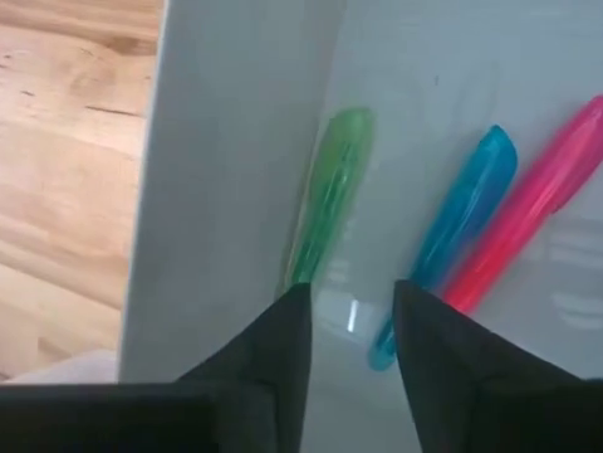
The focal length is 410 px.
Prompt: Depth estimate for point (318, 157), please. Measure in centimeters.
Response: about 15.3cm

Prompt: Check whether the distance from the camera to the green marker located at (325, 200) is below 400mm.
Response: yep

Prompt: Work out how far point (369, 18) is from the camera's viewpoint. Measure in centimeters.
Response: about 14.1cm

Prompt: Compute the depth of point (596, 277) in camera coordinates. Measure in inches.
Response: about 5.1in

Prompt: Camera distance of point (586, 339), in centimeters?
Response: about 13.1cm

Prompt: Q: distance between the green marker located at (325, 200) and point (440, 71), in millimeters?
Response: about 60mm

